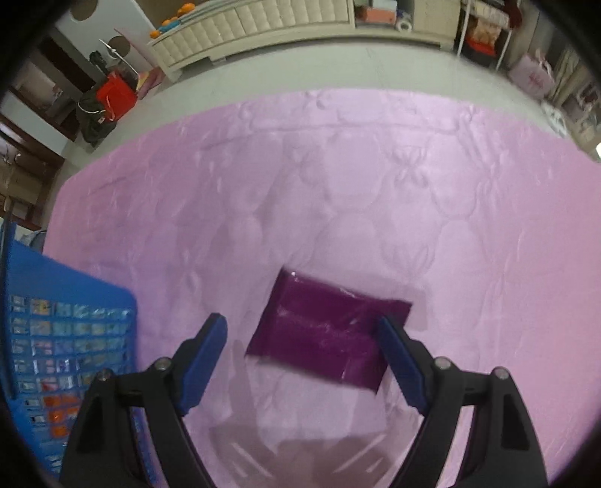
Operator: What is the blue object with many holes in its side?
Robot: It is a blue plastic basket.
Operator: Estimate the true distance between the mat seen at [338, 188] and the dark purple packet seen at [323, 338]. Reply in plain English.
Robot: The real-world distance between the mat seen at [338, 188] and the dark purple packet seen at [323, 338] is approximately 0.086 meters.
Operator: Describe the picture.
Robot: Two gripper fingers with blue pads are around a shiny dark purple packet on a pink quilted surface, with a blue plastic basket at the left and a room with a pale floor in the background.
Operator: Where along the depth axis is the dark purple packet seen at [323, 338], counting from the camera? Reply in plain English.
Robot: The scene depth at the dark purple packet seen at [323, 338] is 0.112 meters.
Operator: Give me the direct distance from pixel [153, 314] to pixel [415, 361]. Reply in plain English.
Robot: In the real scene, pixel [153, 314] and pixel [415, 361] are separated by 0.163 meters, point to point.
